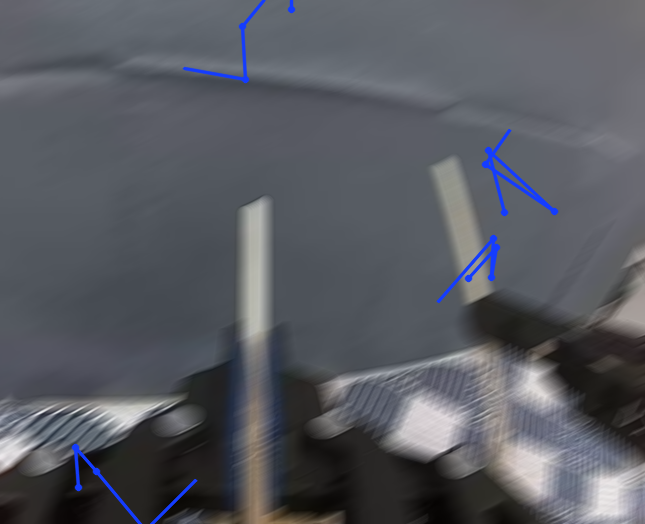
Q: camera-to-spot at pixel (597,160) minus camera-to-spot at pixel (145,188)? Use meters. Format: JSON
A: {"result_m": 0.156}
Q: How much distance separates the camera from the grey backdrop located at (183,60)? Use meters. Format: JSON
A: {"result_m": 0.189}
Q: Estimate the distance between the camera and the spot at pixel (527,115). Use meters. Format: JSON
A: {"result_m": 0.303}
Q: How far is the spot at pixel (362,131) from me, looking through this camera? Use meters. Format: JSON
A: {"result_m": 0.258}
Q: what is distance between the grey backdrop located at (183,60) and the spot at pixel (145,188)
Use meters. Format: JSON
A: {"result_m": 0.079}
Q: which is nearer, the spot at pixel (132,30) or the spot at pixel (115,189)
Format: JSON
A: {"result": "spot at pixel (132,30)"}
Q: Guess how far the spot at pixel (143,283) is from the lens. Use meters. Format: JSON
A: {"result_m": 0.275}
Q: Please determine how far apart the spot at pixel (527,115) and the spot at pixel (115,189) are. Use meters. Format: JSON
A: {"result_m": 0.308}
